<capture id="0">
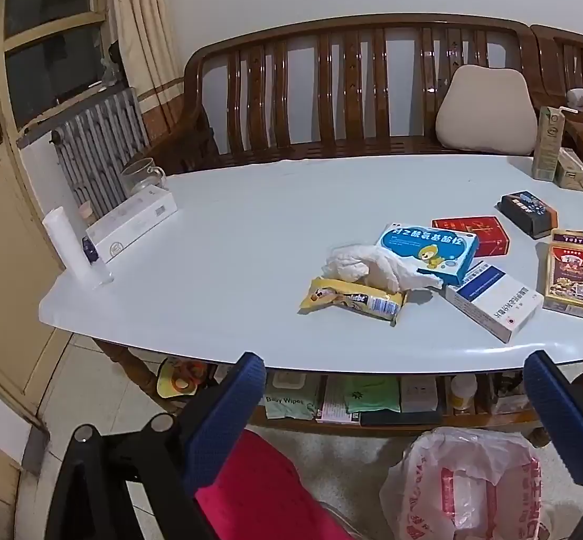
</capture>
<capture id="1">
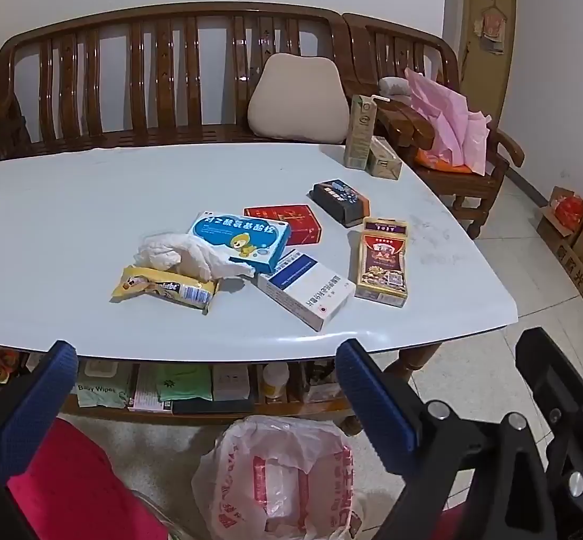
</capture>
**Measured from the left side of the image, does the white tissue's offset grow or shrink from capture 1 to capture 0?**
Grow.

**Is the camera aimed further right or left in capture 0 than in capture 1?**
Left.

